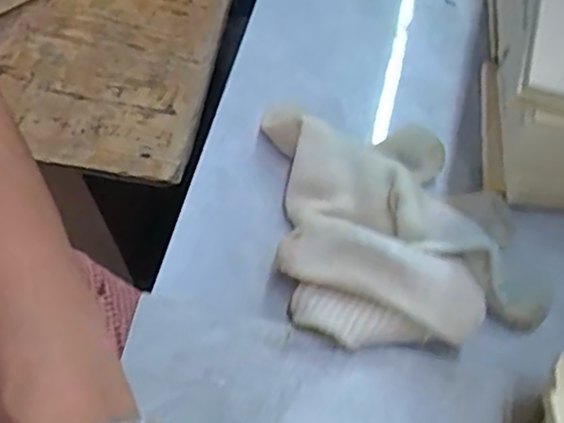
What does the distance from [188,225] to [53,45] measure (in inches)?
15.80

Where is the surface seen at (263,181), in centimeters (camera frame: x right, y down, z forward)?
(-0.9, -1.4, 31.8)

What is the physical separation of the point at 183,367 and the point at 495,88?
21.1 cm

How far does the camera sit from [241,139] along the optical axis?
0.327 m

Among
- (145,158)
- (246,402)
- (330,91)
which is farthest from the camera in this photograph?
(145,158)

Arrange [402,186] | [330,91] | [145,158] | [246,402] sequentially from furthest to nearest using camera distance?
[145,158], [330,91], [402,186], [246,402]

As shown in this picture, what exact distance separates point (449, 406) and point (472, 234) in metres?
0.071

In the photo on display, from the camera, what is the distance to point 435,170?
316 mm

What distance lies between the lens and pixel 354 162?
0.307m

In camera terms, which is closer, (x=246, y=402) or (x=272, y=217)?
(x=246, y=402)

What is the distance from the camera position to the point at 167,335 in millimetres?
276

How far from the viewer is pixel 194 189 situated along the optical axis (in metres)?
0.318

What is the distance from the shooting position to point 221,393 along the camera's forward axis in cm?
26.8

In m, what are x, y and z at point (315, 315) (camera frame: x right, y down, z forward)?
(0.014, 0.043, 0.274)

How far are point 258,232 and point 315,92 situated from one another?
85mm

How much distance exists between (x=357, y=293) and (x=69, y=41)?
1.558 ft

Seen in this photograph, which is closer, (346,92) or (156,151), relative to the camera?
(346,92)

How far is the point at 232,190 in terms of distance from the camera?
12.49 inches

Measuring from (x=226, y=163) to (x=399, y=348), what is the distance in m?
0.119

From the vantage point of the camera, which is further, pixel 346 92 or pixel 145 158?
pixel 145 158

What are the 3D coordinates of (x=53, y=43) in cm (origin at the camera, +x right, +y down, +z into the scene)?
(-21.6, -15.9, 63.5)

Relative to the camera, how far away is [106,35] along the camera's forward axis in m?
0.652

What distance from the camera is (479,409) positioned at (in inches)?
10.69
